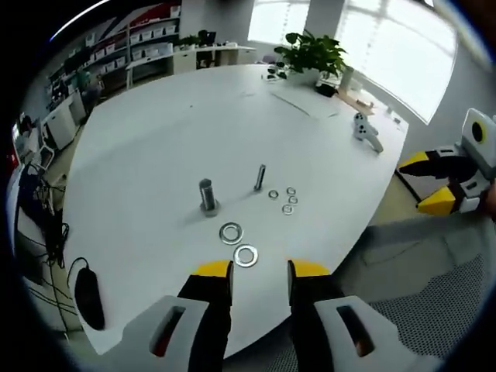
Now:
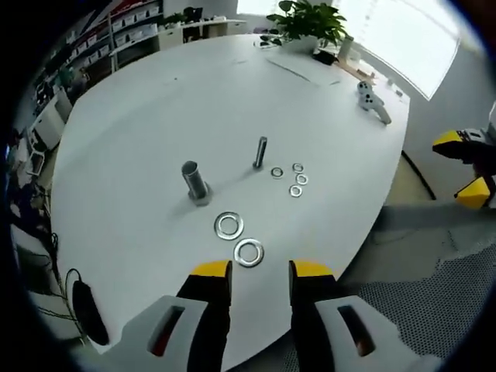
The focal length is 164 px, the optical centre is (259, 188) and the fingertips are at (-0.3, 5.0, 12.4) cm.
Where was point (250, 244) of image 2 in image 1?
[247, 249]
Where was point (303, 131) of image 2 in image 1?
[298, 160]
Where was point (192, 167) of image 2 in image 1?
[207, 183]
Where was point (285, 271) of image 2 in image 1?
[284, 271]
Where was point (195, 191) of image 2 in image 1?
[207, 203]
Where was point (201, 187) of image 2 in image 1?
[212, 200]
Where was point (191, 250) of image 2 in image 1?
[198, 251]
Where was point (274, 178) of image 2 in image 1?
[271, 199]
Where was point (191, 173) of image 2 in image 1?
[206, 187]
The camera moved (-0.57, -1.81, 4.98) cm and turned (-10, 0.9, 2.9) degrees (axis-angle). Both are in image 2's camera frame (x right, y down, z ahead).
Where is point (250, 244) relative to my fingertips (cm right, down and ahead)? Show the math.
Same point in image 1: (247, 249)
Lens distortion: small
With the camera's turn undone = (247, 249) rotated by (10, -0.9, -2.9) degrees = (247, 219)
Shift in y = 219 − 244 = -25 px
Pixels from centre = 219 − 188 = 31 px
Depth = (focal length × move down − pixels from centre × move ahead) / shift = (164 × (-1.81) − 31 × 4.98) / (-25) = (-296.84 − 154.38) / (-25) = -451.22 / (-25) = 18.0 cm
Right of the camera ≈ -1.0 cm
Down from the camera ≈ 6.4 cm
From the fingertips = (right, down, depth) − fingertips = (-1.0, 6.4, 18.0) − (-0.3, 5.0, 12.4) = (-0.7, 1.4, 5.6) cm
Would the fingertips close on that exact spot? no
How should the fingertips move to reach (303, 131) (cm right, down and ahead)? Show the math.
Same point in image 1: (298, 160)
Lens distortion: small
With the camera's turn undone = (298, 160) rotated by (10, -0.9, -2.9) degrees = (295, 127)
Shift in x = 295 − 303 = -8 px, too small to triangulate
Depth ≈ 29.4 cm
Right of the camera ≈ 8.5 cm
Down from the camera ≈ -11.0 cm
From the fingertips = (right, down, depth) − fingertips = (8.5, -11.0, 29.4) − (-0.3, 5.0, 12.4) = (8.8, -16.0, 17.0) cm
Would the fingertips close on that exact spot? no
